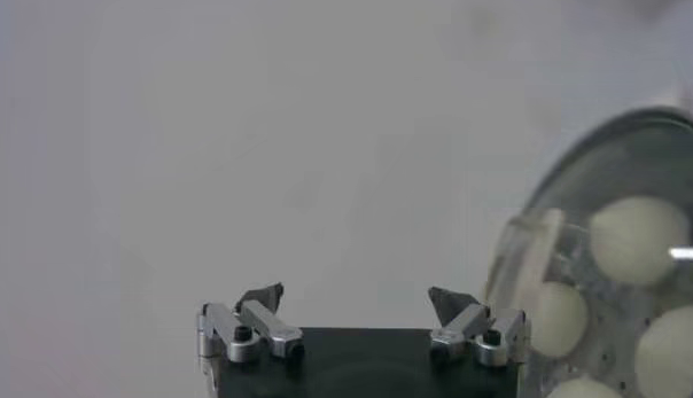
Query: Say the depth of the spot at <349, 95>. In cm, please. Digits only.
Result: 72.0
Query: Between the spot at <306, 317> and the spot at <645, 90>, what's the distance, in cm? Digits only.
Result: 75.6
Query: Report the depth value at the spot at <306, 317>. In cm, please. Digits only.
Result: 64.8
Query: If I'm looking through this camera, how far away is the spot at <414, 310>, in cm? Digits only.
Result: 64.7
